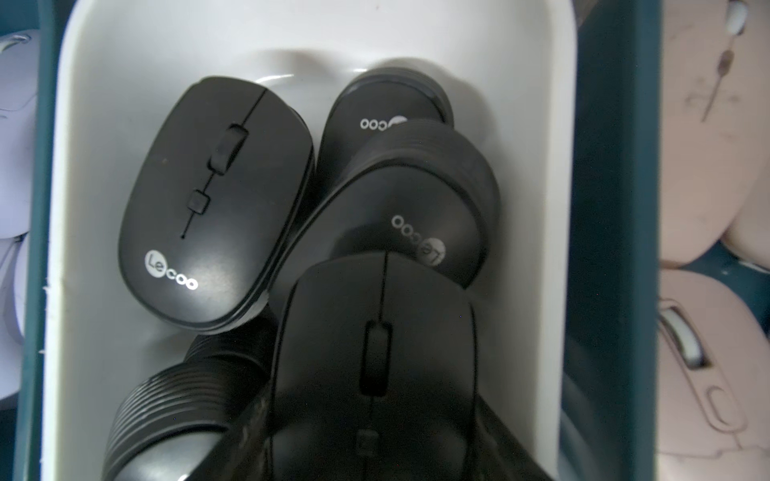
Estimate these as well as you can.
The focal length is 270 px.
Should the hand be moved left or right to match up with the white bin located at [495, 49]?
I'd say right.
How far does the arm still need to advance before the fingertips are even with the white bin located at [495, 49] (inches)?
Around 1.6 in forward.
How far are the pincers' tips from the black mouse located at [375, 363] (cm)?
The fingertips are 3.6 cm from the black mouse located at [375, 363].
